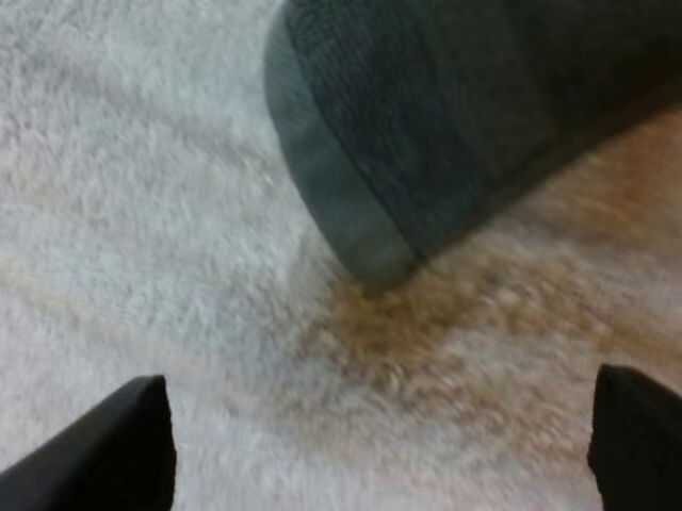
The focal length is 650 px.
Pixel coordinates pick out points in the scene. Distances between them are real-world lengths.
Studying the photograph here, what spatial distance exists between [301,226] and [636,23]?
0.110m

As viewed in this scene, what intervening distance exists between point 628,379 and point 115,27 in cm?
18.3

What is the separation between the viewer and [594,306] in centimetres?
19.1

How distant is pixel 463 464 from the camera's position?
0.654 feet

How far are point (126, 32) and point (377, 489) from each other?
0.537ft

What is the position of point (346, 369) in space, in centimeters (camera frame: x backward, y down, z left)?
(-20.3, 3.3, 0.1)

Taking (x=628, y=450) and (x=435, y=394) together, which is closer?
(x=628, y=450)

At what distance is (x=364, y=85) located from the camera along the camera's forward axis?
0.169 metres

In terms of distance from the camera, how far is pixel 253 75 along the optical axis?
20.1cm

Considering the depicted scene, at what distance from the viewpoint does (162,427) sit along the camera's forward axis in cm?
10.0

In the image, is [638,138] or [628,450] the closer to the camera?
[628,450]

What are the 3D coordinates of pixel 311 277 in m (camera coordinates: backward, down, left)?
(-0.203, 0.004, 0.012)

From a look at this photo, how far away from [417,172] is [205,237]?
0.072 meters

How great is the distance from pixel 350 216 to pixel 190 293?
60mm

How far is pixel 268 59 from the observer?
20.0 cm

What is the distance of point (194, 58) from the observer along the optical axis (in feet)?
0.668

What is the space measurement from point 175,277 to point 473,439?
0.106 meters

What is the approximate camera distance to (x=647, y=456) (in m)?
0.087

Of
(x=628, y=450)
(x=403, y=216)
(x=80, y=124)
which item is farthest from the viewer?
(x=80, y=124)

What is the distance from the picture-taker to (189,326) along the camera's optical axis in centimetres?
21.0

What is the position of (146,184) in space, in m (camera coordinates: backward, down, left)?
(-0.208, -0.026, 0.065)

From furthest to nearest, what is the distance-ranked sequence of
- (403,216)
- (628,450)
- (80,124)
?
(80,124)
(403,216)
(628,450)
